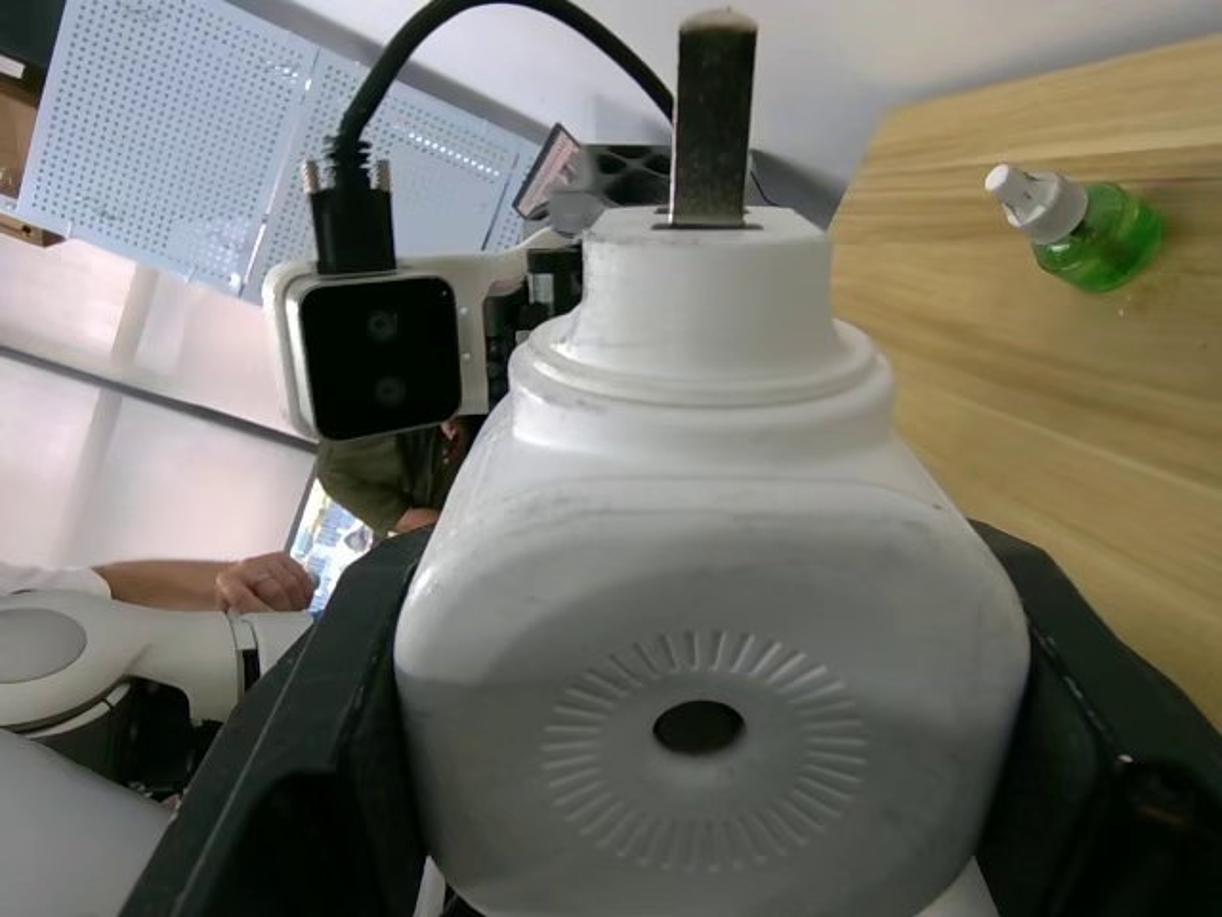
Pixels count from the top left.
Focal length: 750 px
Can you estimate how wide the tiny translucent green wick bottle actually is?
1.7 inches
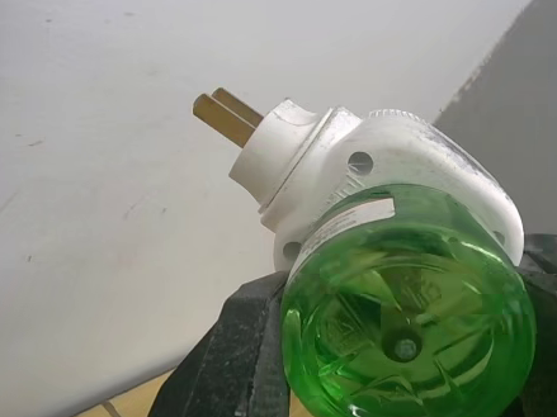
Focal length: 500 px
Can you estimate how wide the small white cap actually is?
0.4 inches
